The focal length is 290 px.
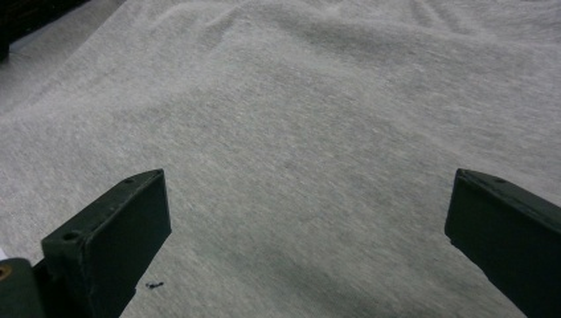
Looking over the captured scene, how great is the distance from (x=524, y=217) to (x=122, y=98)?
0.236 m

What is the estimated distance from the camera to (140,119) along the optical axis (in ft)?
0.646

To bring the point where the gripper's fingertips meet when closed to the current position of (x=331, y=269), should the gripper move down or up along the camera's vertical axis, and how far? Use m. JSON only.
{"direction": "down", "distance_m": 0.040}

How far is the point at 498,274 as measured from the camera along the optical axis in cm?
7.3

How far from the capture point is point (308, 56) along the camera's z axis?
0.194 meters

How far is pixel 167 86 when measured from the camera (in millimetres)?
211

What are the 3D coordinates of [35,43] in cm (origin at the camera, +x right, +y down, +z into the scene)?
(-25.2, -12.0, 29.4)

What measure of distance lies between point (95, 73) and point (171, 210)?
6.43 inches

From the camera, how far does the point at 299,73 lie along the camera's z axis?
18.7cm

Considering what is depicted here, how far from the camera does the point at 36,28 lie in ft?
1.026

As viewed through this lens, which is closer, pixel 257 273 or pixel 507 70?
pixel 257 273

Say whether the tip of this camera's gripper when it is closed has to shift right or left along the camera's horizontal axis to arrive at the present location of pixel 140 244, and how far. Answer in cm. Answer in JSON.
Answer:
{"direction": "left", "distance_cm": 4.6}

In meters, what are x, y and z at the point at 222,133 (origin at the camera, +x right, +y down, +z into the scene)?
(-0.035, -0.016, 0.178)

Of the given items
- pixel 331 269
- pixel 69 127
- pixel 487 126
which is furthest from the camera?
pixel 69 127

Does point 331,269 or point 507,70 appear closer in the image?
point 331,269

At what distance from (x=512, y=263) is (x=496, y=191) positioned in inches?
0.68

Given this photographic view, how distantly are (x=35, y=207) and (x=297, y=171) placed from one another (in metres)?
0.156

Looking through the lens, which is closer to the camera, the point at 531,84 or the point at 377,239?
the point at 377,239

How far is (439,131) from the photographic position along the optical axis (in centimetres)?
15.1

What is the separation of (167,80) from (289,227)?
0.489 feet

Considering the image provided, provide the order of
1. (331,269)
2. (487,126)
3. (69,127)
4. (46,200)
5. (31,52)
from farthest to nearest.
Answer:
(31,52), (69,127), (46,200), (487,126), (331,269)

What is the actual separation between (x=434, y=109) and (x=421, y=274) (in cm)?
9.0

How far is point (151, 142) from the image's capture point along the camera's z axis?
18.4 centimetres

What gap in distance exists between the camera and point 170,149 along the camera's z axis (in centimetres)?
17.9

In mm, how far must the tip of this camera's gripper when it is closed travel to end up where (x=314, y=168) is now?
44

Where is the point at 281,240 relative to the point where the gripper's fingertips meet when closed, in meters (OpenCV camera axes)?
(-0.008, 0.030, 0.024)

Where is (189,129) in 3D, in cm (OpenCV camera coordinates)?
(-5.8, -2.0, 18.5)
